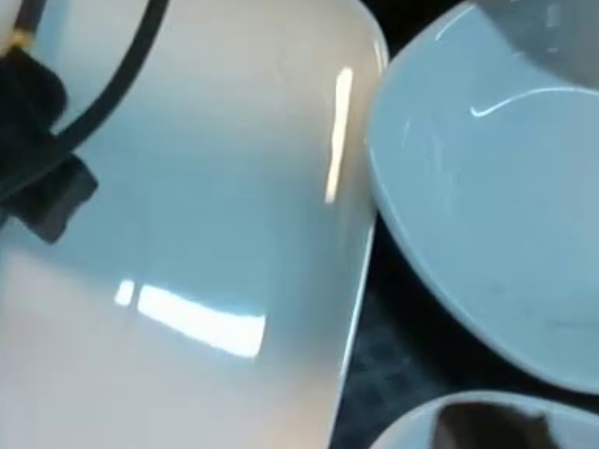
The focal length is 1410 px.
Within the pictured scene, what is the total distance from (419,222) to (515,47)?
7.1 cm

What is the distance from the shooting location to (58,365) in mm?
421

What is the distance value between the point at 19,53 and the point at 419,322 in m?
0.15

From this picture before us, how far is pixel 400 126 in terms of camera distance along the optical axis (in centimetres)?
43.4

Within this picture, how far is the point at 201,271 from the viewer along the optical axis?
17.07 inches

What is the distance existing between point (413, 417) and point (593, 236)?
0.299ft

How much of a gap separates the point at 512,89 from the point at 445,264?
0.226ft

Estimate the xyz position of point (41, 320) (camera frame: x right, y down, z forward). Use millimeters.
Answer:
(-78, 30, 425)

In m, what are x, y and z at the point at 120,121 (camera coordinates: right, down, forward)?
(-0.057, -0.033, 0.445)

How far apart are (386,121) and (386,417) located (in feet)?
0.29

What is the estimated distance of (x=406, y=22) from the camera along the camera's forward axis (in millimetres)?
468

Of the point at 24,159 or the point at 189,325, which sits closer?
the point at 24,159

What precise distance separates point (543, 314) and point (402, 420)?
0.06 m

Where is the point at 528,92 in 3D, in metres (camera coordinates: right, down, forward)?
(0.073, -0.043, 0.464)

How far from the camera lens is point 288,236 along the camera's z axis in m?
0.44

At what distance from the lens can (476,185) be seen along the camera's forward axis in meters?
0.45

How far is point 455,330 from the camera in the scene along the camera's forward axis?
44.0 centimetres

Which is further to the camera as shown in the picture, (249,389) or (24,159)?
(249,389)

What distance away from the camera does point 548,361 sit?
0.42 m

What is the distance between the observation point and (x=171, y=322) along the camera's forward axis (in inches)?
16.84
